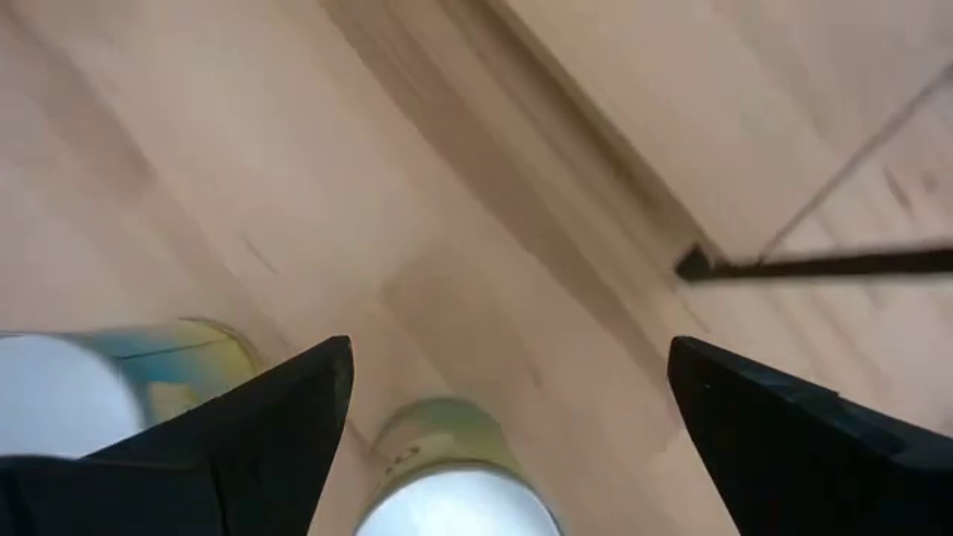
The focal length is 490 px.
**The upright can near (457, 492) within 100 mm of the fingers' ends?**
yes

